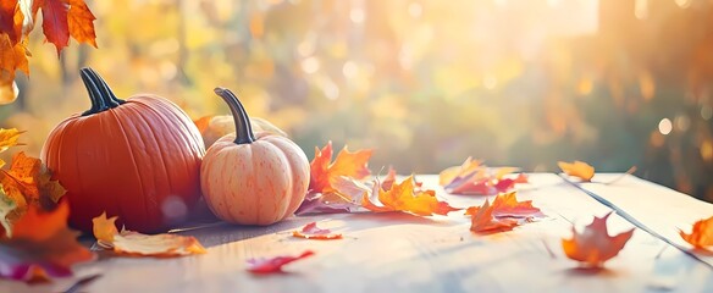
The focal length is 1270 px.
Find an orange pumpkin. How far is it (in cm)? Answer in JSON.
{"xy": [126, 159], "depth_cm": 139.9}
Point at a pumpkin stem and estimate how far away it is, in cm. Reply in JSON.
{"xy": [238, 116], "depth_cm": 147.9}
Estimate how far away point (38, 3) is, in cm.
137.3
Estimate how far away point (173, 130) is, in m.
1.44
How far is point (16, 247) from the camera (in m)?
1.23
